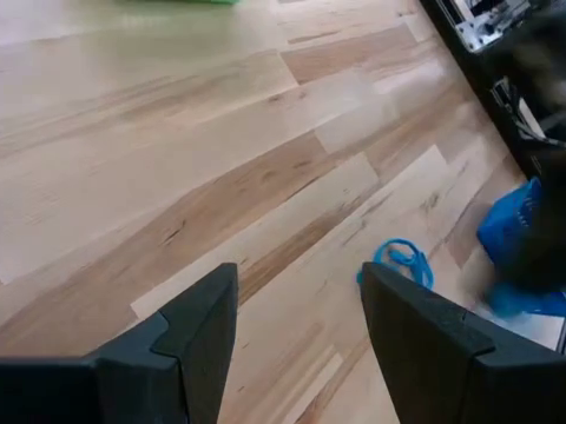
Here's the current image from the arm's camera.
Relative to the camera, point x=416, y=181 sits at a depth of 45 centimeters.
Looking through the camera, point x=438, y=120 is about 53 centimeters away.
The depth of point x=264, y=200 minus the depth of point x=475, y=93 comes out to -33 centimeters.
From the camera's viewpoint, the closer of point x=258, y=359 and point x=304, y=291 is point x=258, y=359.
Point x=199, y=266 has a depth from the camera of 26 centimeters.
